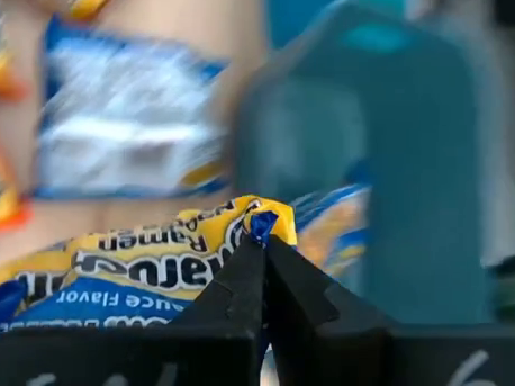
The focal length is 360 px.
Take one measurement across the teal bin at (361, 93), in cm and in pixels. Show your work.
Real span ≈ 18.8 cm
Opposite edges: (236, 170), (476, 155)
Span in pixels = √((476 − 236)² + (170 − 155)²) = 240 px
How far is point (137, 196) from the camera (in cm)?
24.4
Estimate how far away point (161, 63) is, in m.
0.238
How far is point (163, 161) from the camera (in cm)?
24.4
